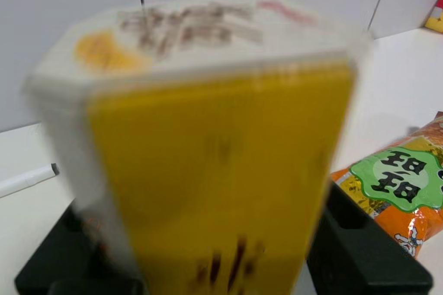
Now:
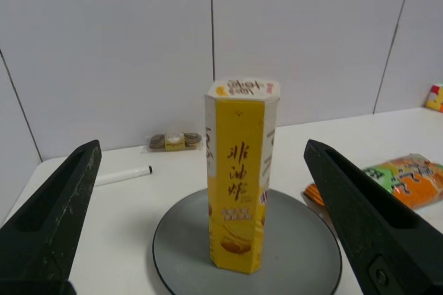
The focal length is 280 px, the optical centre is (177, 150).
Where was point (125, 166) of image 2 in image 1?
[18, 164]
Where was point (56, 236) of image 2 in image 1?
on the gripper
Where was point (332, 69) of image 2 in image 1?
out of view
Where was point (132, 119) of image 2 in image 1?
[20, 84]
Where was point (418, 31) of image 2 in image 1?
out of view
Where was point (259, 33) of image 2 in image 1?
out of view
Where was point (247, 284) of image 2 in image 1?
out of view
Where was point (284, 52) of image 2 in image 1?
out of view
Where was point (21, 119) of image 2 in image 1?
out of view
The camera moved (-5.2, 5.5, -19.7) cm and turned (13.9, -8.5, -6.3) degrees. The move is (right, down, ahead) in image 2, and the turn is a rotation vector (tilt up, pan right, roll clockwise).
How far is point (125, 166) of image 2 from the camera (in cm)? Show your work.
Match in image 1: (18, 164)
Lens distortion: small
Corrected for the turn = (18, 164) rotated by (-13.9, 8.5, 6.3) degrees = (61, 216)
Parallax in x = 61 - 125 = -64 px
Pixels from centre = 61 - 177 = -116 px
Depth = (focal length * move right - pixels from centre * move ahead) / parallax = (280 * (-5.2) - (-116) * (-19.7)) / (-64) = (-1456 - 2285.2) / (-64) = -3741.2 / (-64) = 58.5 cm
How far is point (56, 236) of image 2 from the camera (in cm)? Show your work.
Match in image 1: it moves with the camera, so can't triangulate
Estimated depth ≈ 7.5 cm
